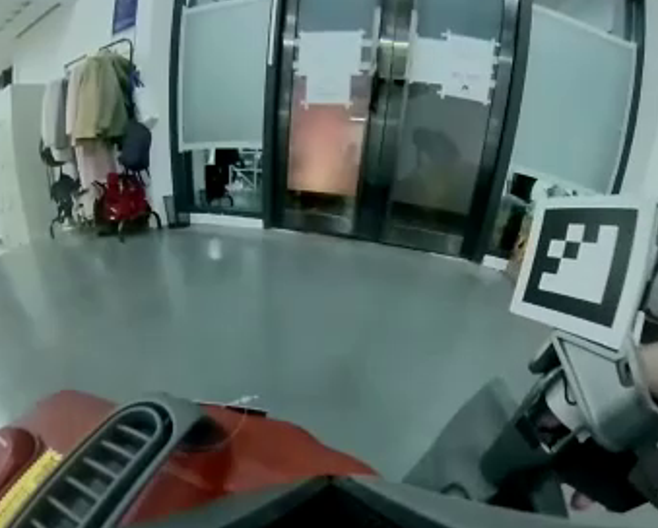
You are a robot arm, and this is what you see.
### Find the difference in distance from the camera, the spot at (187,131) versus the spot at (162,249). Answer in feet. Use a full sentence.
Along the optical axis, the spot at (187,131) lies beyond the spot at (162,249) by 1.9 ft.

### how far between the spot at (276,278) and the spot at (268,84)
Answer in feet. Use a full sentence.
The actual distance between the spot at (276,278) and the spot at (268,84) is close to 5.0 ft.

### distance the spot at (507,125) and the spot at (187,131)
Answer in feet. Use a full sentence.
The distance of the spot at (507,125) from the spot at (187,131) is about 8.0 ft.

